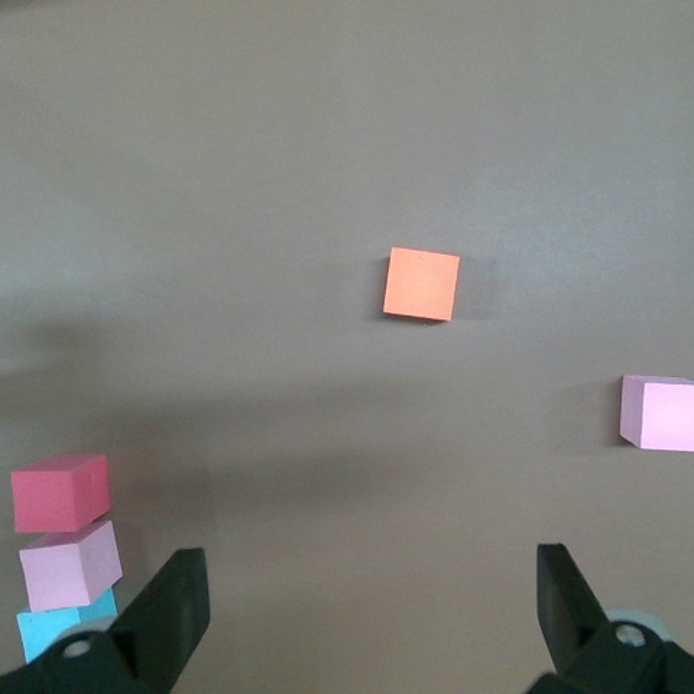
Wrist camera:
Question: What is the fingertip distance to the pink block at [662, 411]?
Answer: 417 mm

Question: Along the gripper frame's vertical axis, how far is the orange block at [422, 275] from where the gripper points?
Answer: 86 mm up

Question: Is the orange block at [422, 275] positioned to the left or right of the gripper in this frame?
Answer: Right

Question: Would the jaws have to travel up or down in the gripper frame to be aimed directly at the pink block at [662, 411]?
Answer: Down

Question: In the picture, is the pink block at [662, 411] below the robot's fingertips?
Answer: No

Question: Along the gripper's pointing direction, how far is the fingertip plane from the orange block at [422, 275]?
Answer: 354 mm

